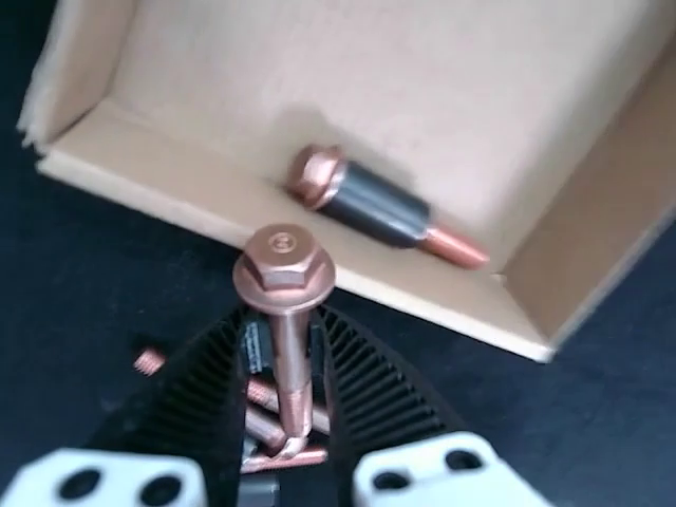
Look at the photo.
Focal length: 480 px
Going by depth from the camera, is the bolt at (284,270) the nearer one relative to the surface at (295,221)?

Yes

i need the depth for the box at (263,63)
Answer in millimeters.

136 millimeters

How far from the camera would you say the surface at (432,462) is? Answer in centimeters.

7.5 centimeters

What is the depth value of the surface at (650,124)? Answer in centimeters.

14.2 centimeters

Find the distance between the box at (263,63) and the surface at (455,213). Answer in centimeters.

7.8 centimeters

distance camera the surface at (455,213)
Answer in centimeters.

16.1 centimeters

